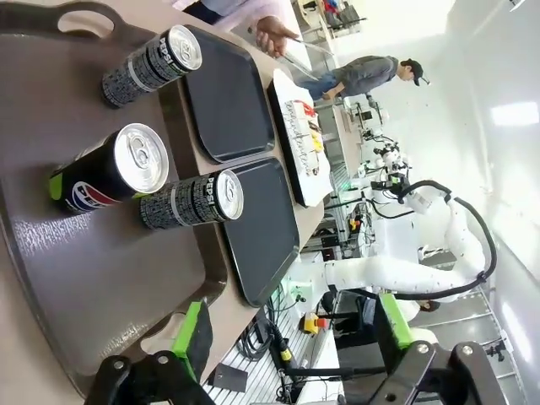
(1) How wide is the drink can near 205,198, for grasping purposes, in millimeters? Number only.
Solution: 46
(2) In the actual world, the brown tray near 102,278 is how far from the drink can near 205,198, in millimeters? Number only.
Solution: 136
(3) How far does the camera sit from the brown tray near 102,278, in millimeters? Number only.
Solution: 273
